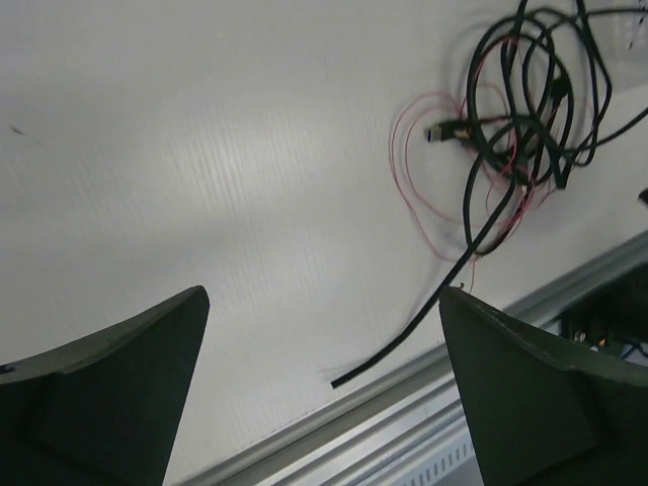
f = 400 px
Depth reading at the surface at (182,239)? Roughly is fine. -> Approx. 272 mm.
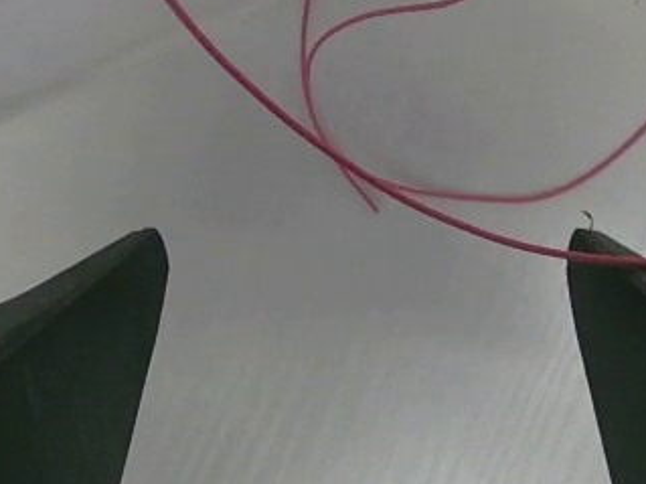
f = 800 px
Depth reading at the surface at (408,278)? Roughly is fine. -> Approx. 212 mm.
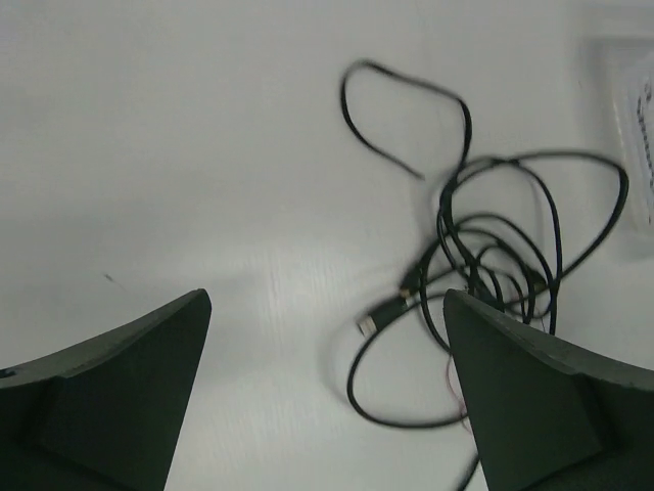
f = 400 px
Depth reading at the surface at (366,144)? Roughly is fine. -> Approx. 355 mm.
